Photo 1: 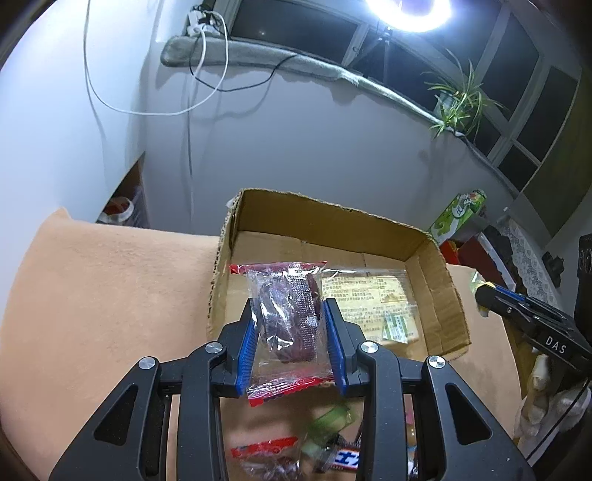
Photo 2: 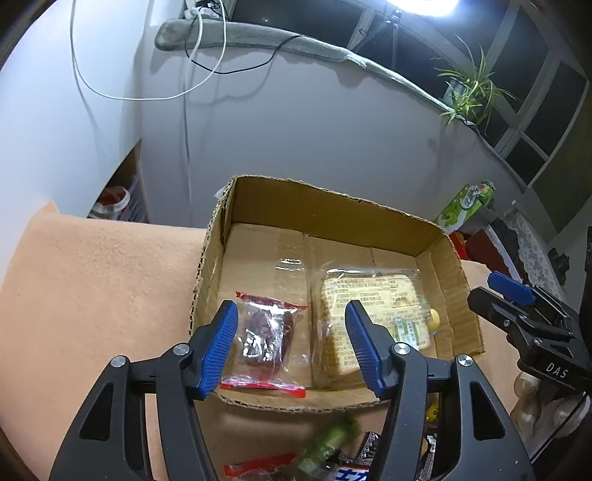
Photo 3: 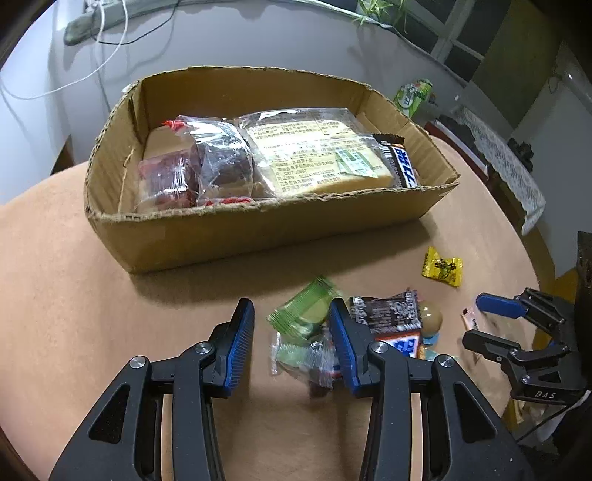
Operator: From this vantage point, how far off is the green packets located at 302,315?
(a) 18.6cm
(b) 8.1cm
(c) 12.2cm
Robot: c
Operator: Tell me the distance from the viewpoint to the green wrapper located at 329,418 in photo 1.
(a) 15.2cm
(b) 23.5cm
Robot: a
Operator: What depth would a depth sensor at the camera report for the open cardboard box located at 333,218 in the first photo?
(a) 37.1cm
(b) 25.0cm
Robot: b
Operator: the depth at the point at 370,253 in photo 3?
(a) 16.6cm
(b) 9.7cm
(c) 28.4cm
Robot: a
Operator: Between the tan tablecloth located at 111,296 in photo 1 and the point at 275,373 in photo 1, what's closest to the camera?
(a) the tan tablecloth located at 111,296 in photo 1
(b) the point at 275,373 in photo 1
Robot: b
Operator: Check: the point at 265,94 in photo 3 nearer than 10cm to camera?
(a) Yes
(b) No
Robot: b
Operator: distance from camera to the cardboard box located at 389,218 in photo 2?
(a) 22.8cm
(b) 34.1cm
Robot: a
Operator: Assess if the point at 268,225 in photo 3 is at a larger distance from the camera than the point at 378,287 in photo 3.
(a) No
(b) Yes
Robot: a
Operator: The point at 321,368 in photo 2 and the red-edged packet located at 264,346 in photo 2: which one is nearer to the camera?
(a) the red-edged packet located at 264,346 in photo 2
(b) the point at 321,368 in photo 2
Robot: a
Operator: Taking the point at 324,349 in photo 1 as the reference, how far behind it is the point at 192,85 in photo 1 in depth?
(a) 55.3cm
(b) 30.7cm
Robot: b
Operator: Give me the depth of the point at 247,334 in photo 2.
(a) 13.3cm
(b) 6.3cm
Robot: a
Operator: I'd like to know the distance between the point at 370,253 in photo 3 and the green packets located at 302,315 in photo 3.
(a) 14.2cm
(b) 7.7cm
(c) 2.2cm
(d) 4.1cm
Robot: b
